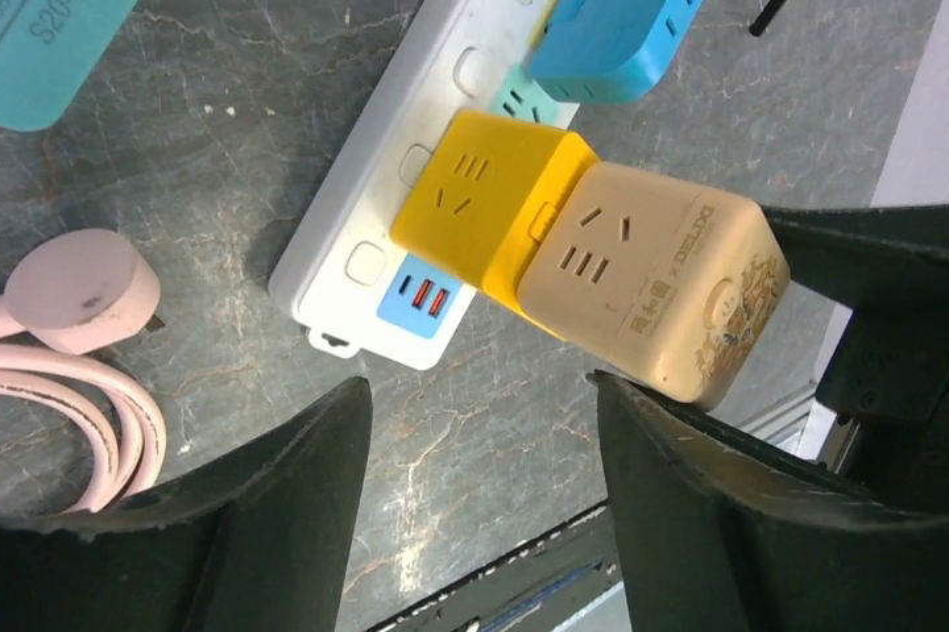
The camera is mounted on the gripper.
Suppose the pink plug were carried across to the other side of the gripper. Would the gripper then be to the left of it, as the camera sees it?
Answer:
yes
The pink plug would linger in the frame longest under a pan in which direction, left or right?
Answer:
left
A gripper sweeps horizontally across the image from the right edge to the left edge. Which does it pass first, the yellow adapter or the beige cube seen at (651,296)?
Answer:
the beige cube
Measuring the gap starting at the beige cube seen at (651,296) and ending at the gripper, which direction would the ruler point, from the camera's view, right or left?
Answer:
left
